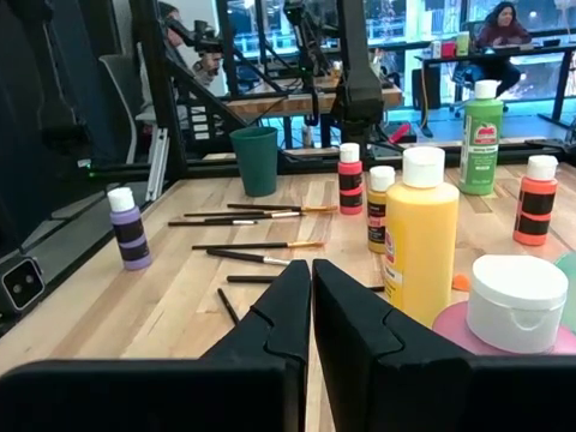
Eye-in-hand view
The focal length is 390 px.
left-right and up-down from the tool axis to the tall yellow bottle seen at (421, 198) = right: 8.3 cm / down: 2.5 cm
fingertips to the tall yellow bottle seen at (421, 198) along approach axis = 15.1 cm
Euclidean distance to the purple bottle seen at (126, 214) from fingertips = 39.7 cm
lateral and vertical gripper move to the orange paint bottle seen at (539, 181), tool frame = right: 26.9 cm / down: 5.8 cm
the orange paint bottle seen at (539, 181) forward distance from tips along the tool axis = 31.1 cm
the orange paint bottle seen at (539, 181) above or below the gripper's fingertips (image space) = above
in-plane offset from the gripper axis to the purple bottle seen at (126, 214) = left: 19.2 cm / down: 10.4 cm
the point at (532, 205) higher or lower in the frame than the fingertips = higher
